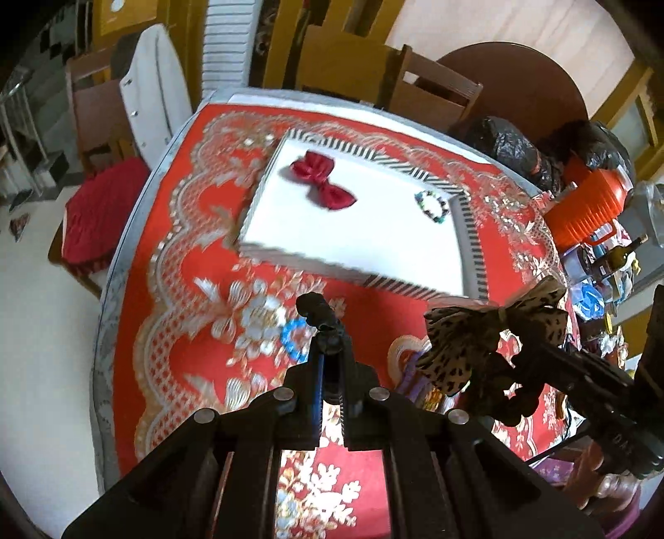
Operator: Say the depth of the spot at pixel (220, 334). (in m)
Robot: 0.235 m
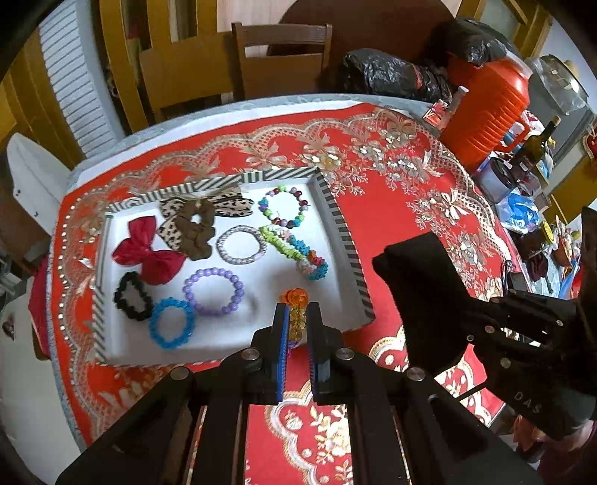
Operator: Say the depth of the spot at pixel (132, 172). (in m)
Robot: 0.326 m
